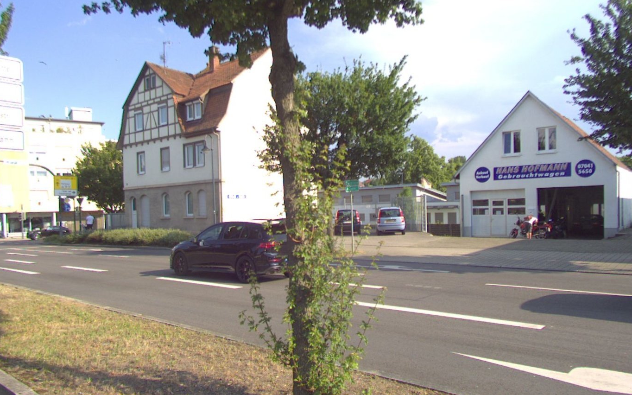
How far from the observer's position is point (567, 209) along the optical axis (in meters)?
32.2

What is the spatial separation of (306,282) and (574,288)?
5.55m

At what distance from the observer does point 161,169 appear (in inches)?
1220

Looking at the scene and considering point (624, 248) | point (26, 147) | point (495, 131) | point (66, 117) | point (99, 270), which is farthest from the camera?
point (66, 117)

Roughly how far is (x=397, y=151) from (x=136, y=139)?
885 inches

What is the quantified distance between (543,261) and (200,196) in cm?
2040

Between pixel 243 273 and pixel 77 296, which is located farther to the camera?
pixel 243 273

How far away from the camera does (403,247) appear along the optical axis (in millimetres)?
20061

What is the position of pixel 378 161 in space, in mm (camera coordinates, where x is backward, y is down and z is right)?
(-17149, -1291, 2280)

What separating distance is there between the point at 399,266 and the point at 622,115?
6.90 m

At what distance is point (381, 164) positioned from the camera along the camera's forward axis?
17.6m

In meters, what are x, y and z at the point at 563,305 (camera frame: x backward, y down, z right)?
(-7.53, 1.69, 3.98)

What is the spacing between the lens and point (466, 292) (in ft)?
29.6

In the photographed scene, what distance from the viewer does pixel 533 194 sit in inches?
1038

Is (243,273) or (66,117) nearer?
(243,273)

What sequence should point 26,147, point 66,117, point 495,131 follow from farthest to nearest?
point 66,117 → point 495,131 → point 26,147

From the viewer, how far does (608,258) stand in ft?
46.3

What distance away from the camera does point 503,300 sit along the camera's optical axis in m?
8.10

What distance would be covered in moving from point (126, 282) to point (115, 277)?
147 cm

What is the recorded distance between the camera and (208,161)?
27884 mm

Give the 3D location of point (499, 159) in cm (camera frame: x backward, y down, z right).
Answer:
(-2748, -215, 1065)

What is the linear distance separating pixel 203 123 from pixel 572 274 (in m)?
22.3

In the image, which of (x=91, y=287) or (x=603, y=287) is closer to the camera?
(x=603, y=287)
